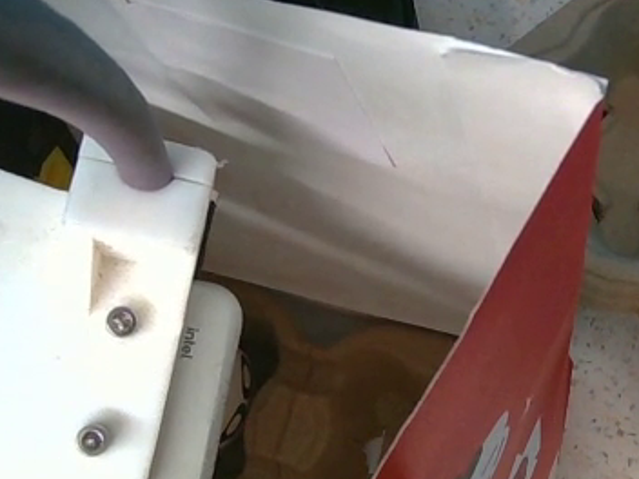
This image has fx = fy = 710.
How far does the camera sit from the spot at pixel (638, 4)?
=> 253 mm
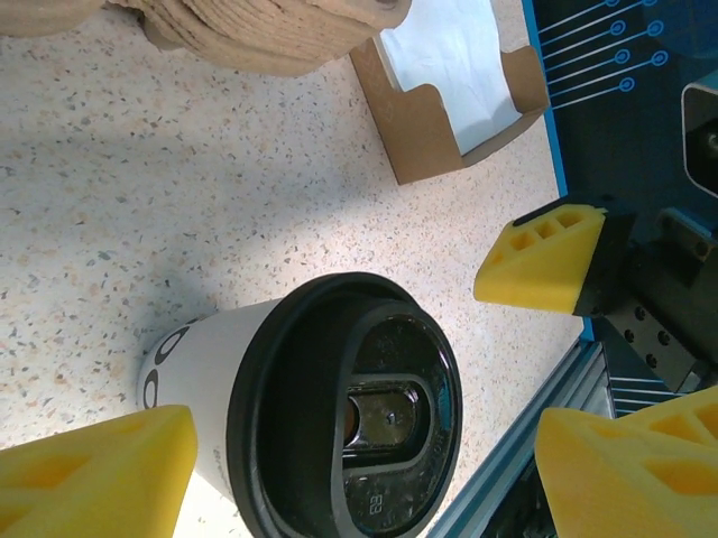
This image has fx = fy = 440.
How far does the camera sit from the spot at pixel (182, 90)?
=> 218 mm
